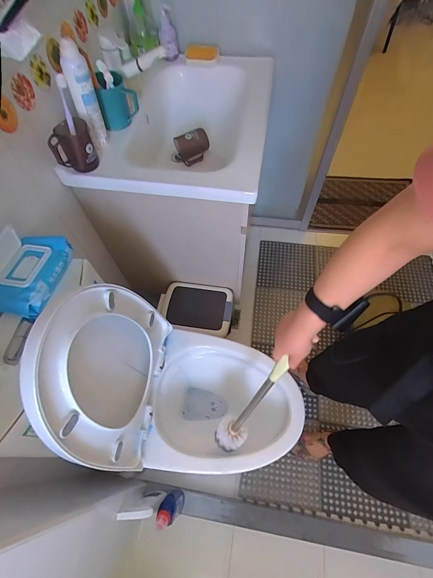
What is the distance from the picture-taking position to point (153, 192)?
2.267ft

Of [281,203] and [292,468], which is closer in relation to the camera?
[292,468]

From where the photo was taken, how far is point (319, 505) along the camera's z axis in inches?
40.52

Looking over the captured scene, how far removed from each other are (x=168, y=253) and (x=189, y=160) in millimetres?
302

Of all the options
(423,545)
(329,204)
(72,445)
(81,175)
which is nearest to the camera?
(72,445)

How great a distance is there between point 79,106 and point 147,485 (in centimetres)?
117.9

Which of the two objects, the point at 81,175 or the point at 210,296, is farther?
the point at 210,296

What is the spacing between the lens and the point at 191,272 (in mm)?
1063

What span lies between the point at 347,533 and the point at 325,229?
1.347 meters

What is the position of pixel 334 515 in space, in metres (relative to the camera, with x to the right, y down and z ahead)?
(0.414, 0.792, 1.012)

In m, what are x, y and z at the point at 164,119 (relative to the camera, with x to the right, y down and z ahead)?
(-0.195, -0.637, 1.088)

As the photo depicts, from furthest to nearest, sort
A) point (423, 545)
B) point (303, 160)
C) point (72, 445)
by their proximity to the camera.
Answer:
point (303, 160) > point (423, 545) > point (72, 445)

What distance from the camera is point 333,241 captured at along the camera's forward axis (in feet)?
5.261

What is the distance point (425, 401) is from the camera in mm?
379

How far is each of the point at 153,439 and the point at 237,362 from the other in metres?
0.340

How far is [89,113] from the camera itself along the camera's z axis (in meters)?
0.663

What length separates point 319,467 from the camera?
108.5 centimetres

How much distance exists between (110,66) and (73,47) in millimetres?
163

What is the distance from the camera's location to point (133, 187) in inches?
27.08

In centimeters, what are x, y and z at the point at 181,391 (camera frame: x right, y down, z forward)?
(-12.2, 35.8, 101.3)

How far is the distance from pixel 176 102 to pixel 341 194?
3.938 feet

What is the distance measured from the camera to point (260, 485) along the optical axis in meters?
1.055

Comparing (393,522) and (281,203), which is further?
(281,203)
